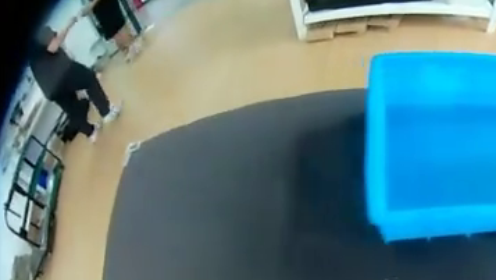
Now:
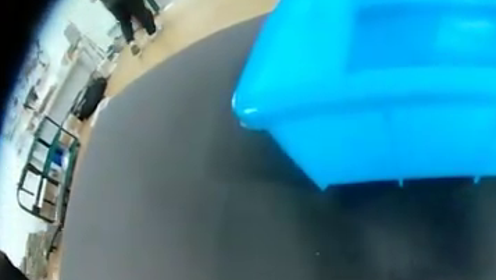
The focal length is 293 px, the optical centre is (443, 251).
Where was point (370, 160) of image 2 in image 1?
[418, 231]
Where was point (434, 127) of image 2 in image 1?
[454, 221]
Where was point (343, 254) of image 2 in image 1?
[401, 277]
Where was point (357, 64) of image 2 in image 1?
[393, 159]
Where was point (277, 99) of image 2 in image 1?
[395, 215]
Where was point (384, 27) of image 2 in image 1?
[405, 128]
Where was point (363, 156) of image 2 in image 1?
[416, 230]
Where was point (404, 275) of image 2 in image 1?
out of view
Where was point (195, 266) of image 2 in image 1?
out of view
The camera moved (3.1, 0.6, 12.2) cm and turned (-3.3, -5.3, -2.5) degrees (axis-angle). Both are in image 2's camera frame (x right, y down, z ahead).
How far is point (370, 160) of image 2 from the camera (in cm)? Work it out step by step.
In image 1: (418, 231)
Lens distortion: too large to triangulate
Estimated depth: about 10.7 cm
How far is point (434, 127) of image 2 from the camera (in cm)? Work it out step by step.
In image 1: (454, 221)
Lens distortion: too large to triangulate
Estimated depth: about 8.6 cm
